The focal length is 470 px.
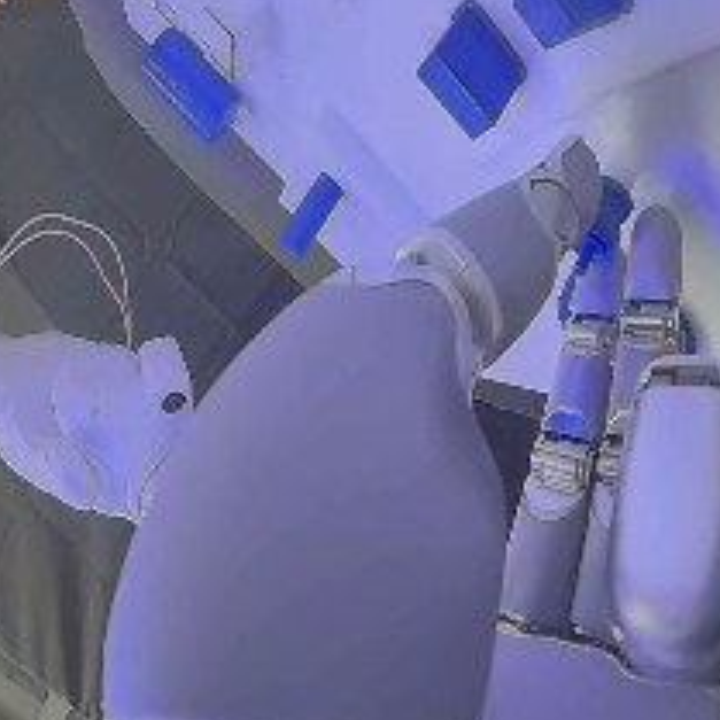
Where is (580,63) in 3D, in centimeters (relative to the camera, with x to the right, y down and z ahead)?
(4.9, -5.7, 9.2)

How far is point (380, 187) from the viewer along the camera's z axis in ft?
0.756

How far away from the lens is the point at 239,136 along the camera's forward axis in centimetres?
36.7

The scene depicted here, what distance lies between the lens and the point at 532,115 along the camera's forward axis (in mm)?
117

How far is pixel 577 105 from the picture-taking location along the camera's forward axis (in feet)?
0.335

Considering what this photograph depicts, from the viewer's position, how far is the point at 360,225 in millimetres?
290

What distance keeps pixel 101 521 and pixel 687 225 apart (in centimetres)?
151.2

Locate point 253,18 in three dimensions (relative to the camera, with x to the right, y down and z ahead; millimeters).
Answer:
(-52, -118, 187)

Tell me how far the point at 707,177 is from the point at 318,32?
0.153m

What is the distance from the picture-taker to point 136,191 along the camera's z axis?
133.0 centimetres

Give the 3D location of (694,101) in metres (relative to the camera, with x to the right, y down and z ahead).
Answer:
(0.075, -0.050, 0.083)

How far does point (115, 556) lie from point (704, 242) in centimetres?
148.5

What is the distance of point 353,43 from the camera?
6.50 inches

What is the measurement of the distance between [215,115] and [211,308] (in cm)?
107.7

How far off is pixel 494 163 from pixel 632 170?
52 mm

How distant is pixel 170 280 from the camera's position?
131.8cm

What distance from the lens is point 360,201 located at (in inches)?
10.30
